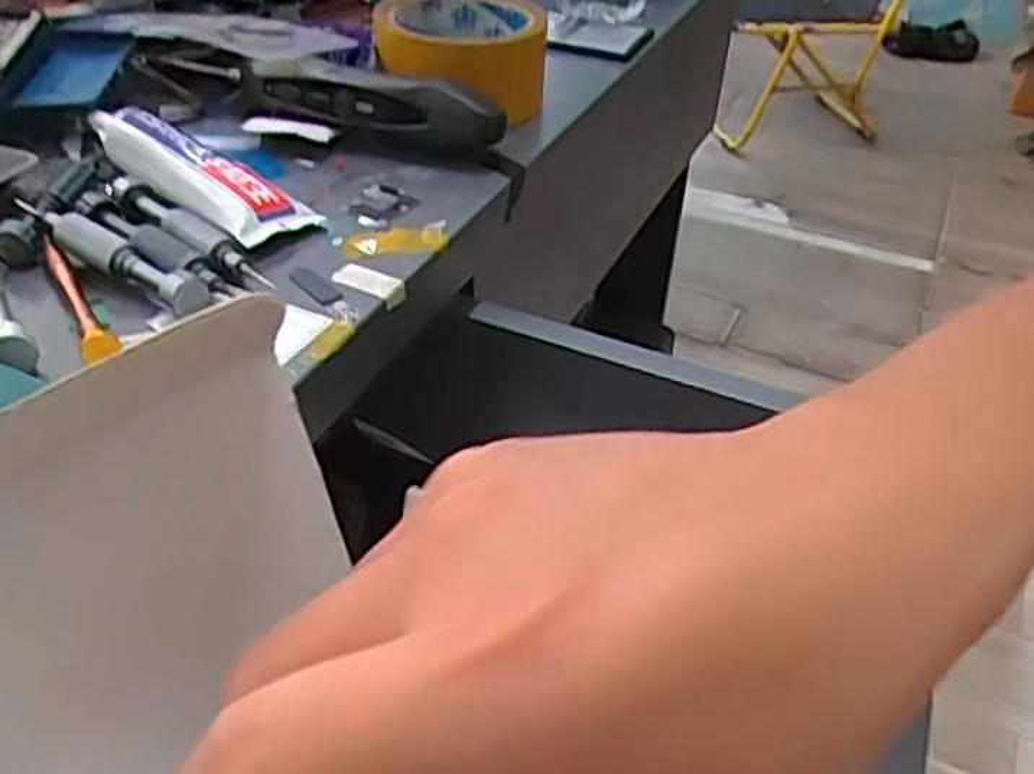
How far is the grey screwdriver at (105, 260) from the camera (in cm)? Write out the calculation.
Edges: (17, 199), (204, 308)
Real size across the line of sight: about 8.7 cm
Size in pixels = sqrt((204 - 17)^2 + (308 - 199)^2) = 216 px
Focal length: about 950 px
Distance = focal length * real size / size in pixels = 950 * 8.7 / 216 = 38.3 cm
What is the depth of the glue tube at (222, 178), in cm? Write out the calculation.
Edges: (92, 112), (287, 232)
Real size across the line of sight: about 10.7 cm
Size in pixels = sqrt((287 - 92)^2 + (232 - 112)^2) = 229 px
Distance = focal length * real size / size in pixels = 950 * 10.7 / 229 = 44.4 cm
